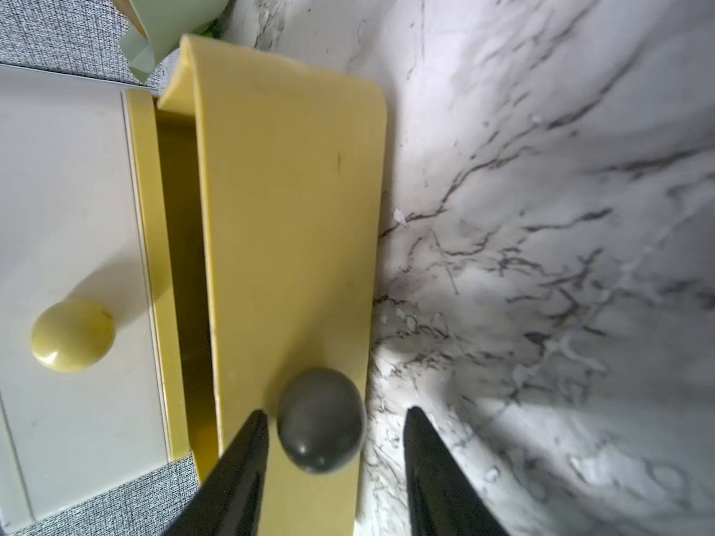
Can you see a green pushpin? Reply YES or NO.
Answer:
NO
Give the depth of the dark knob relative to the camera. I need it in m. Roughly is fine. Leave out the unit. If something is missing from the image, reply skip.
Answer:
0.08
